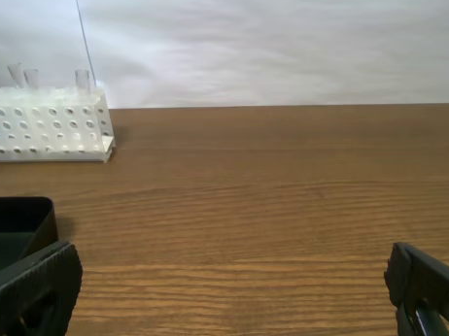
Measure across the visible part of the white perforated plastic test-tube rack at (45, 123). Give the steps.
Real size: about 10.0 cm
Opposite edges: (33, 89), (35, 160)
Size in pixels = sqrt((35 - 33)^2 + (160 - 89)^2) = 71 px
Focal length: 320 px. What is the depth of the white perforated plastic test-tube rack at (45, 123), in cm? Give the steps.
Depth = focal length * real size / size in pixels = 320 * 10.0 / 71 = 45.1 cm
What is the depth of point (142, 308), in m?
0.267
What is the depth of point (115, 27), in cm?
54.2
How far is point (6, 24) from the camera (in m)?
0.528
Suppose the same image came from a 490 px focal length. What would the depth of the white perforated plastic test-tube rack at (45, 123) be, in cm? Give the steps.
Depth = focal length * real size / size in pixels = 490 * 10.0 / 71 = 69.0 cm
